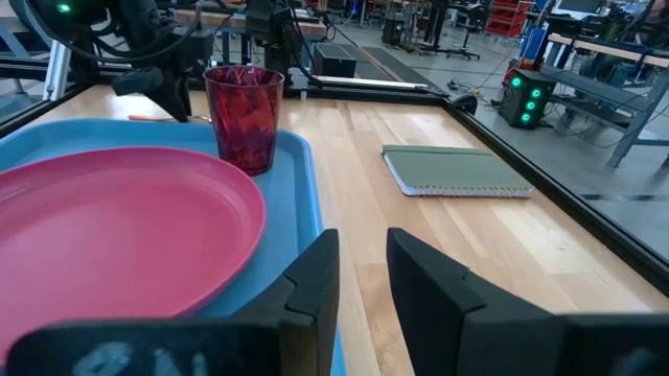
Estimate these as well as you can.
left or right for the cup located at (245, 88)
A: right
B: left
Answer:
B
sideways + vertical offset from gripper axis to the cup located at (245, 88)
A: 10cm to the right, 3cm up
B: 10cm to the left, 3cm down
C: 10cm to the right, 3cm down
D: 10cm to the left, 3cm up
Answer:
D
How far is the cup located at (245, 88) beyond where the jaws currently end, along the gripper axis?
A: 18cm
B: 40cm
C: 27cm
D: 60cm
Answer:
C
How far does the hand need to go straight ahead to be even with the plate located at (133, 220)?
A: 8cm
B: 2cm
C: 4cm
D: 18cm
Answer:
D
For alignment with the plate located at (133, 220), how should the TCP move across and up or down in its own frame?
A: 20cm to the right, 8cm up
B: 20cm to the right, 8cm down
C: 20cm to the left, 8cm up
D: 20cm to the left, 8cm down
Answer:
D
